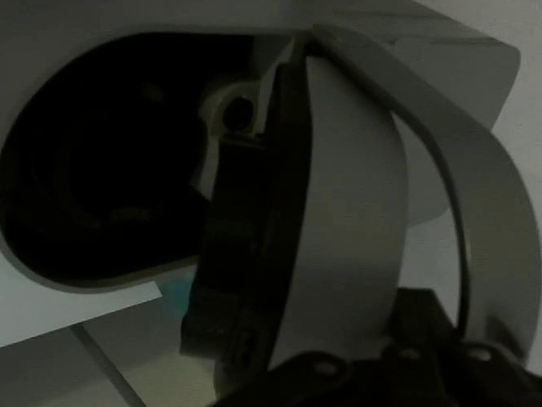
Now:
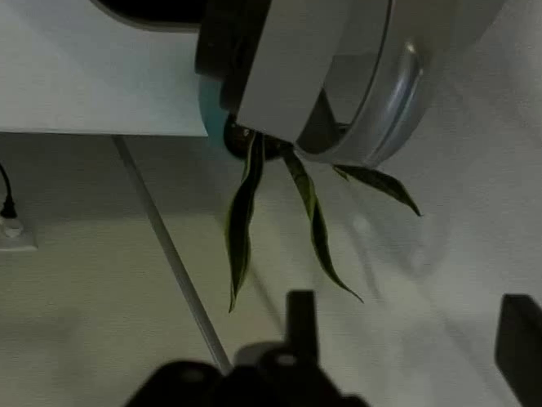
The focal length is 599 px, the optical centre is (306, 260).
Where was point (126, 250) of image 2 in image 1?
out of view
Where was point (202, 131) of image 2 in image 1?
[162, 297]
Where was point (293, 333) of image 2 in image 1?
on the gripper
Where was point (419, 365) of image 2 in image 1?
out of view
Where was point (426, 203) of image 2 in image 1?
hidden
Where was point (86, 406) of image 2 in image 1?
out of view
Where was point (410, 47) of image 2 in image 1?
moved
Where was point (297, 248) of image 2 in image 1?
hidden
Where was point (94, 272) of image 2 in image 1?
out of view
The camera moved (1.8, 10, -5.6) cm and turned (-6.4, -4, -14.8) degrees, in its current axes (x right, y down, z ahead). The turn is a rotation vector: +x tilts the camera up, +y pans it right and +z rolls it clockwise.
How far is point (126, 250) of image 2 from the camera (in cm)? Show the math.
In image 1: out of view, so can't triangulate
Depth by eye ~ 127.2 cm
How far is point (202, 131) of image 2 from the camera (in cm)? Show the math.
In image 1: (162, 297)
Lens distortion: small
Corrected for the turn = (162, 297) rotated by (6.4, 4, 14.8) degrees = (209, 198)
Shift in y = 198 - 131 = 67 px
Pixels from centre = 198 - 260 = -62 px
Depth = (focal length * move down - pixels from centre * move ahead) / shift = (599 * 10 - (-62) * (-5.6)) / 67 = (5990 - 347.2) / 67 = 5642.8 / 67 = 84.2 cm
